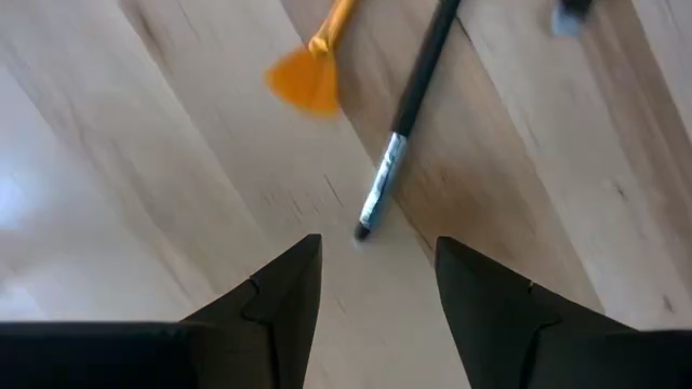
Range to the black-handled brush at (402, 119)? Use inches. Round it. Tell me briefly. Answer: Seen from the camera, the black-handled brush at (402, 119) lies at a depth of 4 inches.
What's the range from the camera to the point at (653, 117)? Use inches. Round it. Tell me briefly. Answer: Seen from the camera, the point at (653, 117) lies at a depth of 4 inches.
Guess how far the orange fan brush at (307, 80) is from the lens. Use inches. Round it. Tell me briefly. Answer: The camera sees the orange fan brush at (307, 80) at a depth of 4 inches.
